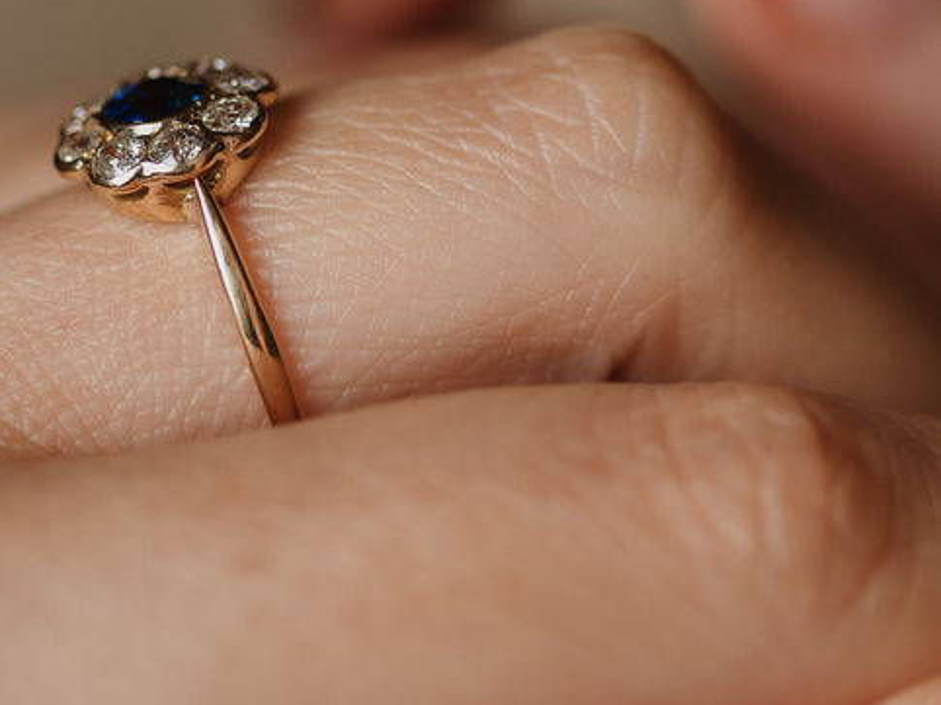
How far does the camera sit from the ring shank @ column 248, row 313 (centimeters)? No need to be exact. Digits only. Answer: 12
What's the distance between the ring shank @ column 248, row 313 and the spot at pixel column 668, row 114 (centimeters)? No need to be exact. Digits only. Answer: 2
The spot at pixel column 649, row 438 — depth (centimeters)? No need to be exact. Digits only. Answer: 12
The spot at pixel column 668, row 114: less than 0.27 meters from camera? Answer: Yep
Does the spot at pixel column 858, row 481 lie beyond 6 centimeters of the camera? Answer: Yep
